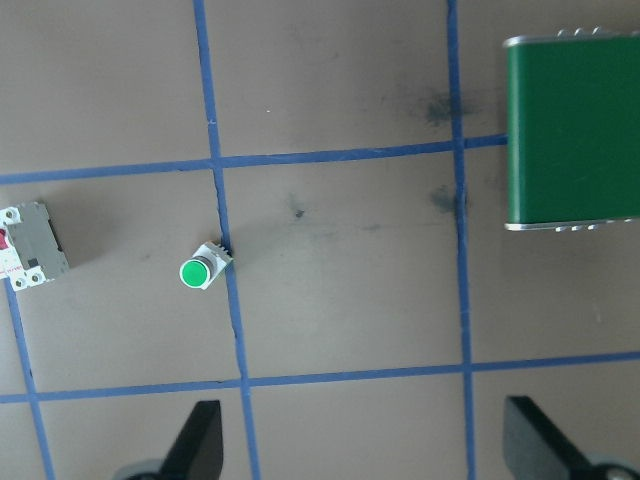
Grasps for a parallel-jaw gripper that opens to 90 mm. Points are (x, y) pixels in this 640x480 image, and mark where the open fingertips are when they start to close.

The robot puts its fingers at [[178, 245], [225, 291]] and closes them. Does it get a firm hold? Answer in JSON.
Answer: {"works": true}

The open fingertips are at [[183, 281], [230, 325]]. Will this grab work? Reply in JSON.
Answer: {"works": false, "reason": "slips"}

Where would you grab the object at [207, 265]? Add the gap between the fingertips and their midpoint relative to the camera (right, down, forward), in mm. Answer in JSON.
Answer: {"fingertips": [[185, 247], [226, 282]], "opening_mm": 52, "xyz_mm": [-116, 27, 448]}

